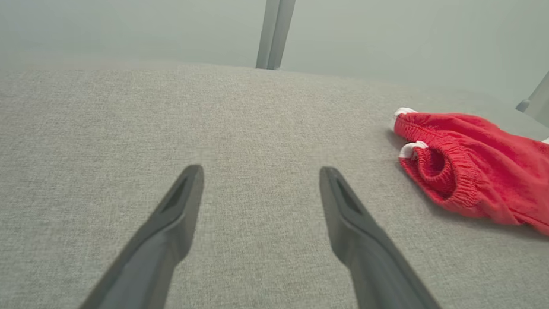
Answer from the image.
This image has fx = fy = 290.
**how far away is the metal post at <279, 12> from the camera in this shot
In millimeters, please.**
Around 708 mm.

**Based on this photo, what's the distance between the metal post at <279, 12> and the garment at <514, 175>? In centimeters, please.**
Straight line: 61.2 cm.

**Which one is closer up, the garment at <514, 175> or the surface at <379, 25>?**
The garment at <514, 175> is the nearer one.

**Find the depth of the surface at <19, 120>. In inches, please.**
The depth is 9.1 in.

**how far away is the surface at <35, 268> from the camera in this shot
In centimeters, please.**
Somewhere near 14.8 cm.

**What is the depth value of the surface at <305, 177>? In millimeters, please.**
Roughly 250 mm from the viewpoint.

